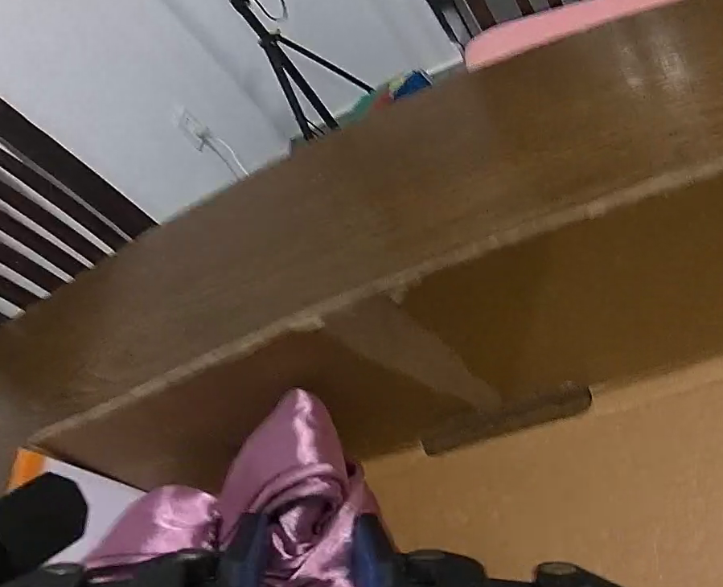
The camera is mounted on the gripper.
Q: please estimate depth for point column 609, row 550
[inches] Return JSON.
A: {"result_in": 5.7}
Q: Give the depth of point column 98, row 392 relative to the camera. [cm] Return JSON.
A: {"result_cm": 32.9}
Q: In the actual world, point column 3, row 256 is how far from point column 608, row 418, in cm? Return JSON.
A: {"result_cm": 75.3}
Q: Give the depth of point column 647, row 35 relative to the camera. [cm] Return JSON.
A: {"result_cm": 27.8}
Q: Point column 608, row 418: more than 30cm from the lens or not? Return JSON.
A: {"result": false}
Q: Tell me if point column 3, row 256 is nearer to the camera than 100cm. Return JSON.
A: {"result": true}
